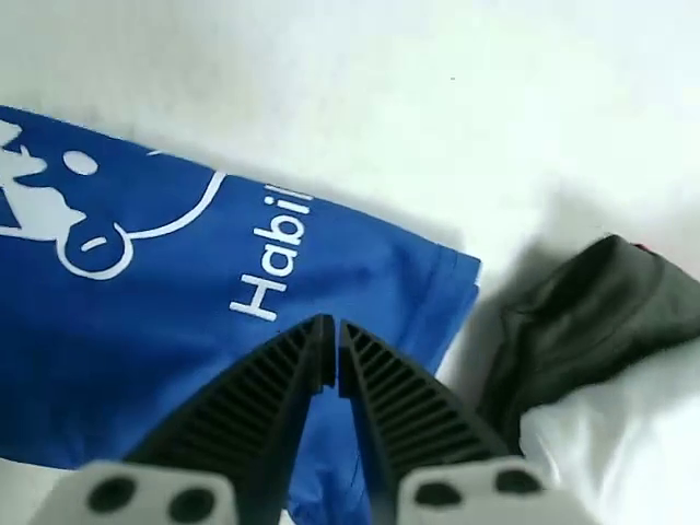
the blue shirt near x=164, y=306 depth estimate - 20 centimetres.
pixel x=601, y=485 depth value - 16 centimetres.
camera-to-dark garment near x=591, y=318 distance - 19 centimetres.
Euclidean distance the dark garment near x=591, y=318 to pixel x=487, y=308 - 5 centimetres.
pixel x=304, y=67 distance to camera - 19 centimetres.
